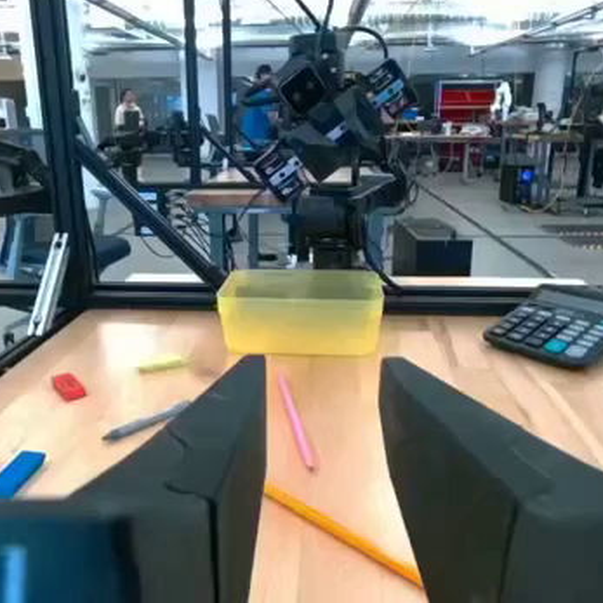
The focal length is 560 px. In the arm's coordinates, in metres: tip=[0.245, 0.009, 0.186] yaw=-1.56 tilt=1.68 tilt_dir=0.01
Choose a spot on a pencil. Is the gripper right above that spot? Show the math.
Pencil: pixel (280, 497)
Spot straight below the gripper: below the picture
Error right in the picture ≈ -0.013 m
Error up in the picture ≈ 0.234 m
Picture right, in the arm's axes = (cos(yaw), sin(yaw)) = (cos(-1.56), sin(-1.56)) = (0.011, -1.000)
Picture up, in the arm's axes = (-sin(yaw), cos(yaw)) = (1.000, 0.011)
Move = error right · picture right + error up · picture up = -0.013 · (0.011, -1.000) + 0.234 · (1.000, 0.011) = (0.234, 0.016) m
Target = tip + move = (0.245, 0.009) + (0.234, 0.016) = (0.479, 0.025) m
Length of the move = √(0.234² + 0.016²) = 0.235 m
Lined up (within 0.02 m)? 0.235 ≥ 0.02, so no
